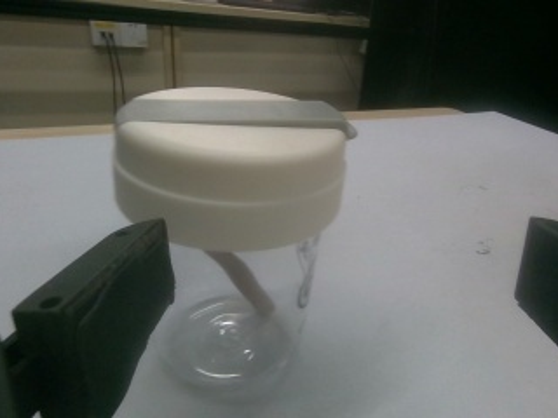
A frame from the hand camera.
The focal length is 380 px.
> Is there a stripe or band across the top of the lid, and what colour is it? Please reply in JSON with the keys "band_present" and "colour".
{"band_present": true, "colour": "grey"}
> ok so the surface at (51, 131) and the jar at (227, 235), which one is further away from the camera in this shot
Of the surface at (51, 131) and the jar at (227, 235), the one farther from the camera is the surface at (51, 131).
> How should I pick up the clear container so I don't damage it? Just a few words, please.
Grip its sides gently, without squeezing hard.
> Estimate the camera's range to the surface at (21, 258).
The surface at (21, 258) has a depth from the camera of 0.239 m.
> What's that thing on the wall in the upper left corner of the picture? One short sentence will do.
It's a white electrical outlet with dark cords hanging from it.
> Report the depth value at the surface at (0, 126).
The surface at (0, 126) has a depth from the camera of 1.262 m.
> camera to the surface at (112, 289) distance pls
As far as I can tell, the surface at (112, 289) is 0.068 m from the camera.
